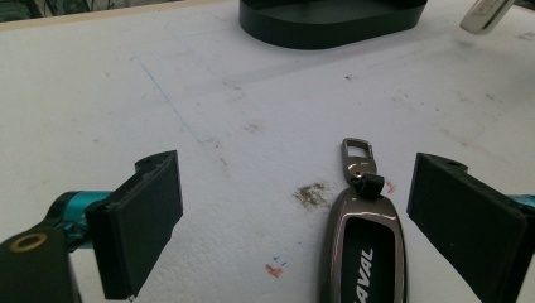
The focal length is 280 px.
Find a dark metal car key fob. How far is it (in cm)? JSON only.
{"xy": [362, 278], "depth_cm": 13.3}
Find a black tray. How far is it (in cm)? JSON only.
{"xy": [314, 24], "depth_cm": 29.9}
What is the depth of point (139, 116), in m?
0.217
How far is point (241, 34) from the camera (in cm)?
33.7
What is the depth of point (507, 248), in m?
0.060
